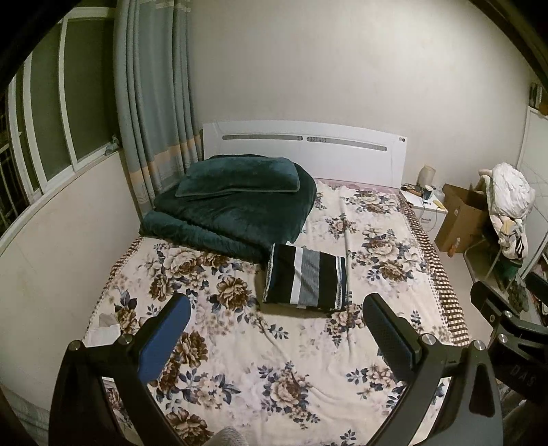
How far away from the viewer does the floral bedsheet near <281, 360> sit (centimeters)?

59.1 centimeters

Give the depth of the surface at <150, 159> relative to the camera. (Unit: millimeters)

1199 millimeters

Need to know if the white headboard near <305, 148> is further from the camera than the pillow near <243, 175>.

yes

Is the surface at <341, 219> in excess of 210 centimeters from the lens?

no

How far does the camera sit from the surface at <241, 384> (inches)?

20.3 inches

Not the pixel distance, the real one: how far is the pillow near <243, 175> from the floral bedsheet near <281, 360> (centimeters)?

92.9 centimeters

